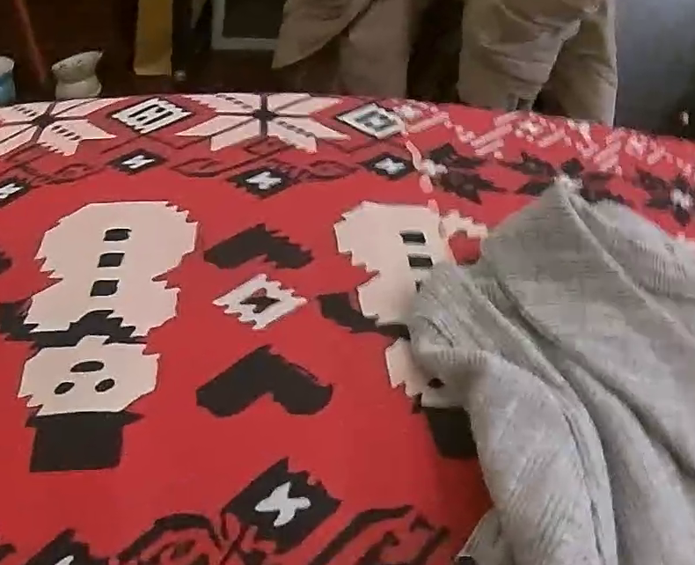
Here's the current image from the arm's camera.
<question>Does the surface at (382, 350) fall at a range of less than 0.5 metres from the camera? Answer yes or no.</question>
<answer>Yes.</answer>
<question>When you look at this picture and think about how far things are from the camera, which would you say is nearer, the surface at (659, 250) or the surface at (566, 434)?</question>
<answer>surface at (566, 434)</answer>
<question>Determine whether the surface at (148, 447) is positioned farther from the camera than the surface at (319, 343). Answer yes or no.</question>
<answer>No.</answer>
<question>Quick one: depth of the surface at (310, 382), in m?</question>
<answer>0.221</answer>
